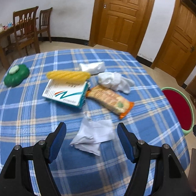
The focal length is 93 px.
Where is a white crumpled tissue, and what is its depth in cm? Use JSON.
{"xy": [115, 82], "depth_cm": 19.6}
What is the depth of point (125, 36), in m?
1.44
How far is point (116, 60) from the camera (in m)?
0.33
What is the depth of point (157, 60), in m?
1.36
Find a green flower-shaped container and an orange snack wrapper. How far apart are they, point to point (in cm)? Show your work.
Green flower-shaped container: at (16, 75), depth ≈ 19.3 cm
Orange snack wrapper: at (110, 101), depth ≈ 18.0 cm
Gap in the image plane ≈ 26.3 cm
Depth gap = 19.3 - 18.0 = 1.3 cm
Straight-line distance = √(gap in the image plane² + depth gap²) = √(26.3² + 1.3²) = 26.3 cm
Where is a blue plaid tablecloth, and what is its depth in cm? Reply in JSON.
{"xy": [18, 114], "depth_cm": 15.7}
